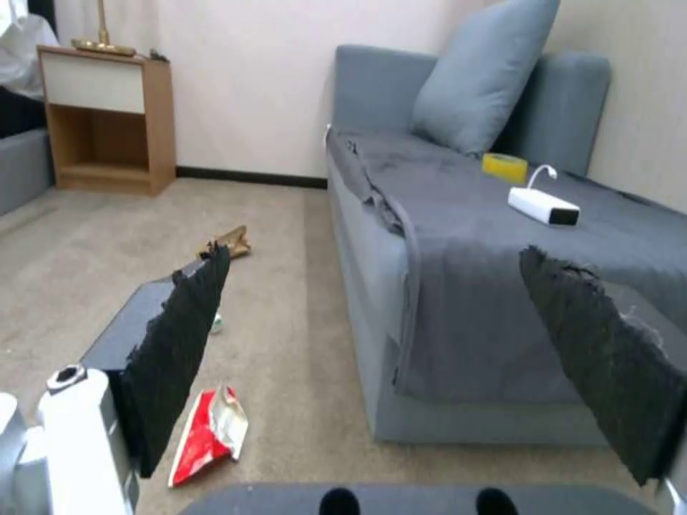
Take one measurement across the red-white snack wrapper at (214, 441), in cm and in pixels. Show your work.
Real span ≈ 9.7 cm
Endpoints: (183, 432), (240, 449)
Span in pixels = √((240 − 183)² + (449 − 432)²) = 59 px
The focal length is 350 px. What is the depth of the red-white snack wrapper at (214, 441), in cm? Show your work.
Depth = focal length × real span ÷ span in pixels = 350 × 9.7 ÷ 59 = 57.5 cm
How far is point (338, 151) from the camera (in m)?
1.140
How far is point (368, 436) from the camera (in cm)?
64.6
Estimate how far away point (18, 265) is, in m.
0.983
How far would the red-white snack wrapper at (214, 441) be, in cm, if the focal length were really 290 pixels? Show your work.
Depth = focal length × real span ÷ span in pixels = 290 × 9.7 ÷ 59 = 47.7 cm
